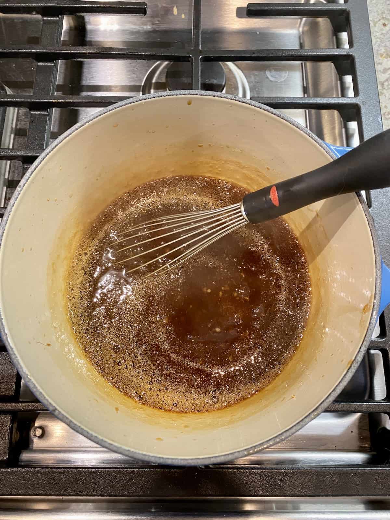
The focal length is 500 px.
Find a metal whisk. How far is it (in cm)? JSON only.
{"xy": [187, 239], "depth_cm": 51.8}
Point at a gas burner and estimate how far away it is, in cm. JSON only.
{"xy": [183, 78], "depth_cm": 52.8}
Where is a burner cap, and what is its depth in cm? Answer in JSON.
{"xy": [185, 76], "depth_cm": 52.8}
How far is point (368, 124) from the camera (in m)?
0.496
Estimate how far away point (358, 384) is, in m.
0.491
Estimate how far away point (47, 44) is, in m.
0.502
